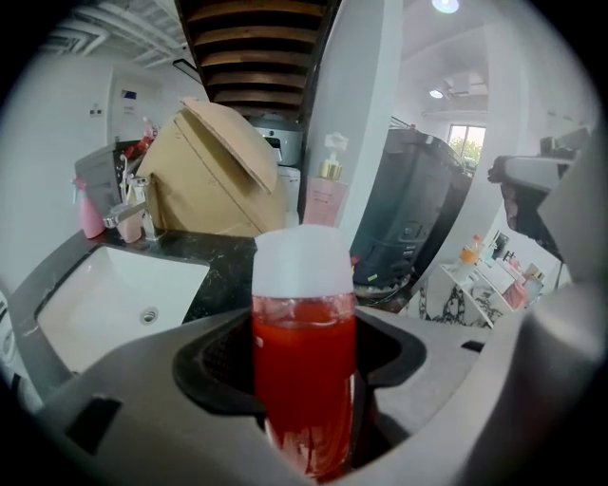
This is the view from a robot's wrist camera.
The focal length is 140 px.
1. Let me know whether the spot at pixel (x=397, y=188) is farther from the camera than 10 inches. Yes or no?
Yes.
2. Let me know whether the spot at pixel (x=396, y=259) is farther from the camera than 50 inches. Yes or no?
No.
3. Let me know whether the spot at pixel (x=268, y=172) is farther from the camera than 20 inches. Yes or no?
No.
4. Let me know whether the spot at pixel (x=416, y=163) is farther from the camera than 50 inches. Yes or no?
No.
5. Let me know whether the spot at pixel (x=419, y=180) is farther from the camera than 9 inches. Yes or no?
Yes.
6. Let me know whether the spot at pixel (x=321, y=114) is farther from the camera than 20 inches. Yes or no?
Yes.
